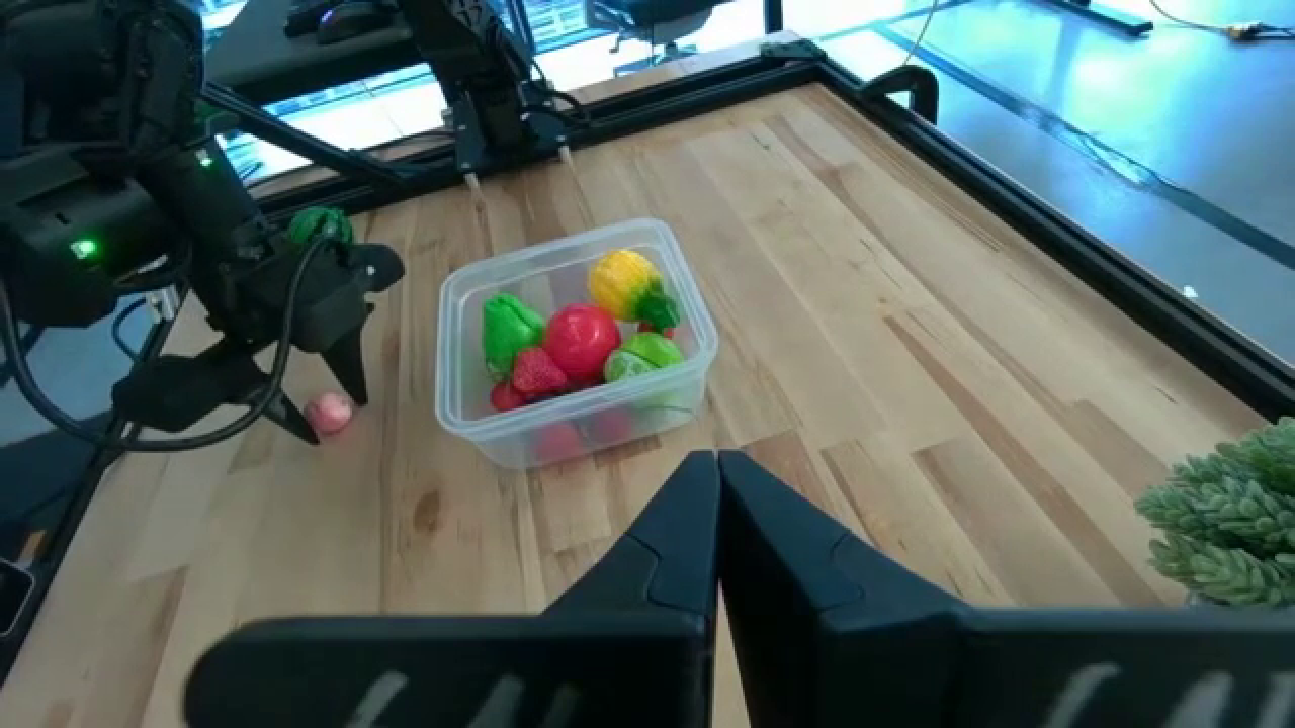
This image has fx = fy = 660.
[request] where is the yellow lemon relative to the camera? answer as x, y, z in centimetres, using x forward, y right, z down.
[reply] [45.4, -2.3, -6.1]
